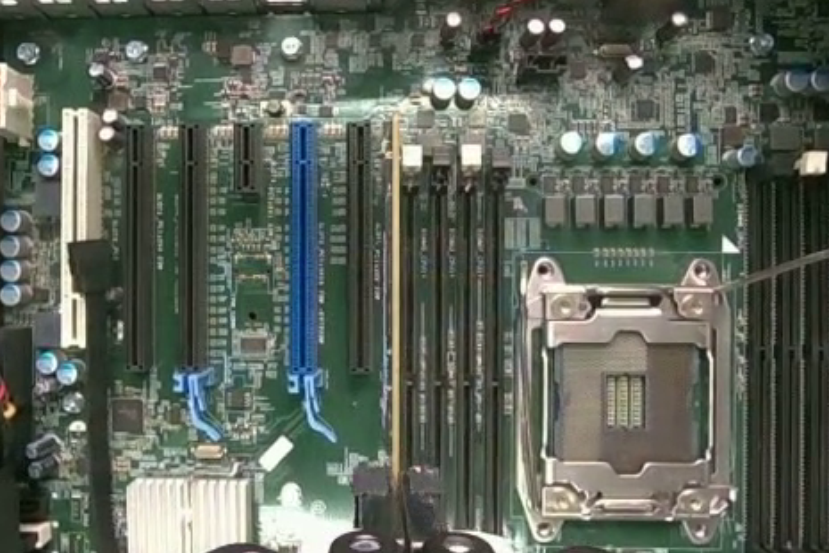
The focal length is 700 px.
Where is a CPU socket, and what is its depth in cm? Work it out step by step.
Pixel: (624, 368)
Edge pixels: (623, 286), (627, 520)
Span in pixels = √((627 − 623)² + (520 − 286)²) = 234 px
Physical span ≈ 8.4 cm
Distance from the camera = focal length × physical span / span in pixels = 700 × 8.4 / 234 = 25.1 cm
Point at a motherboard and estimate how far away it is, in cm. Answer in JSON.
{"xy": [418, 238], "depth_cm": 25.6}
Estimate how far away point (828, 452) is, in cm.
24.9
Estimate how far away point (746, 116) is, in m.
0.25
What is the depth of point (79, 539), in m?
0.26
